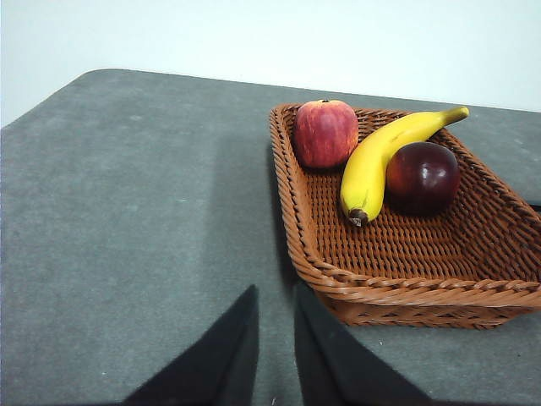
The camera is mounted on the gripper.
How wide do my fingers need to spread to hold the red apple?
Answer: 6.6 cm
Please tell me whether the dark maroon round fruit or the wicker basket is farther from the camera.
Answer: The dark maroon round fruit
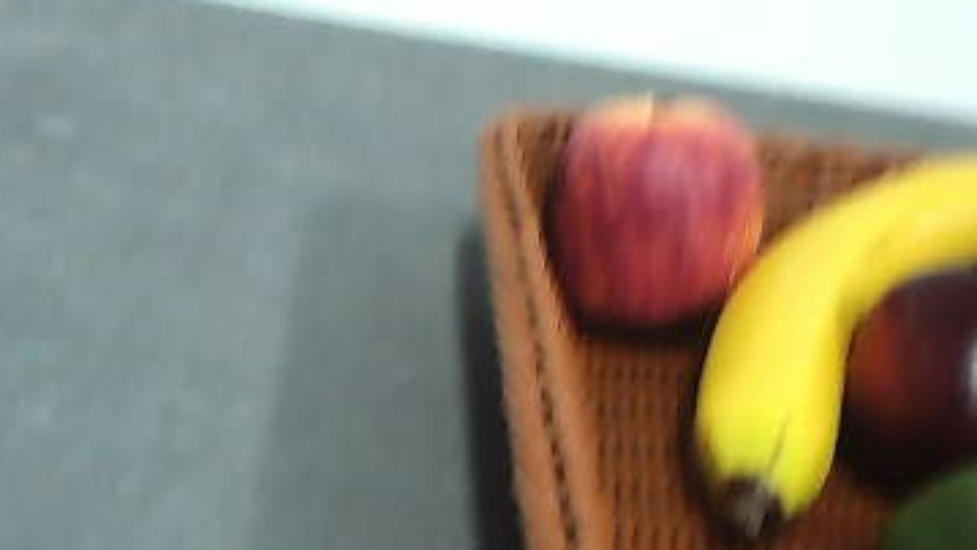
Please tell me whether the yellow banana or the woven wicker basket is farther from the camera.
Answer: The yellow banana
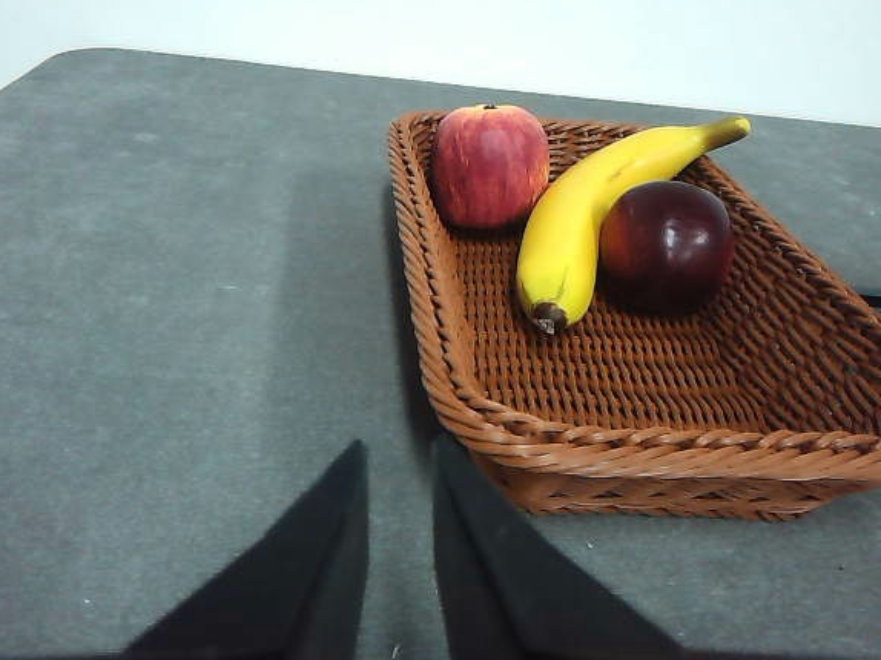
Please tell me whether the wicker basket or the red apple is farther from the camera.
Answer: The red apple
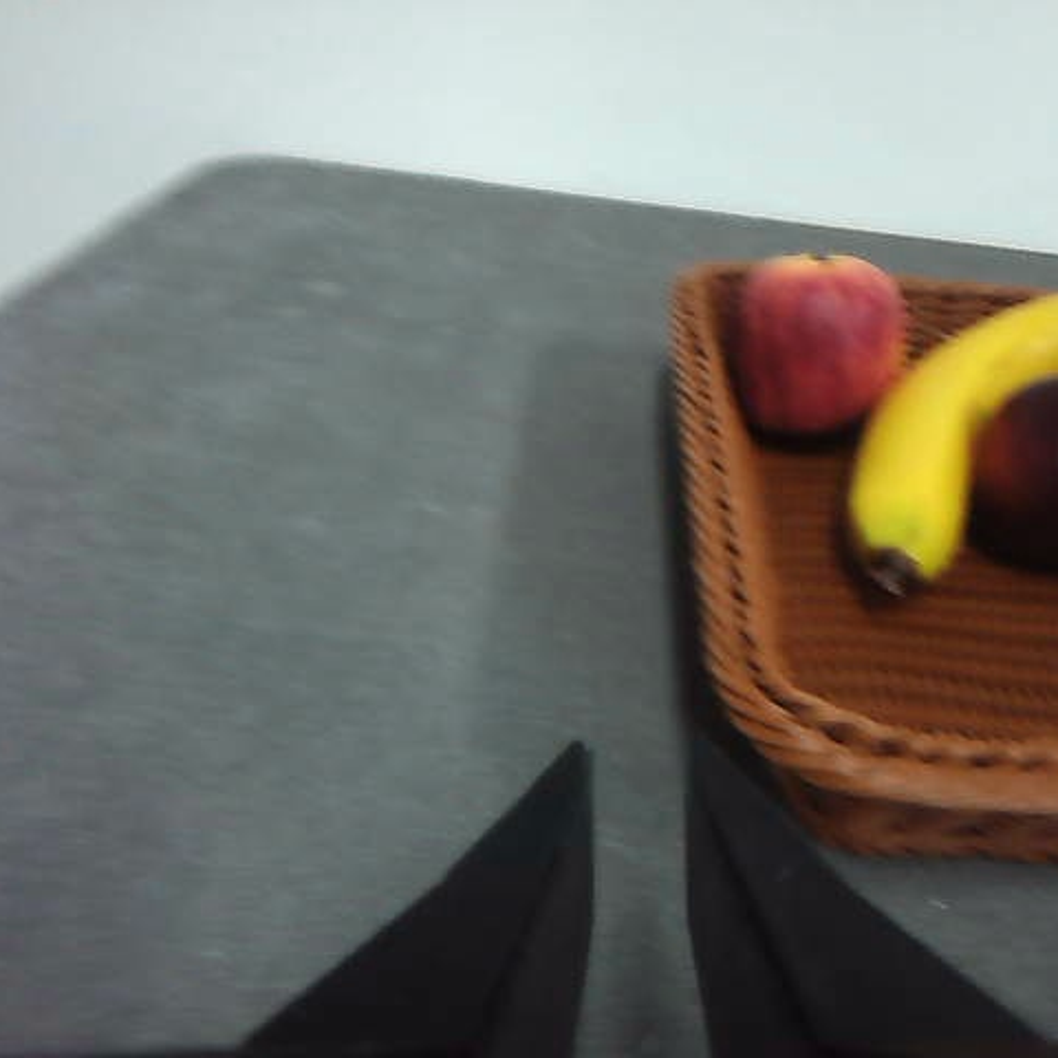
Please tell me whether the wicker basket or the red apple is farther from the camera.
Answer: The red apple
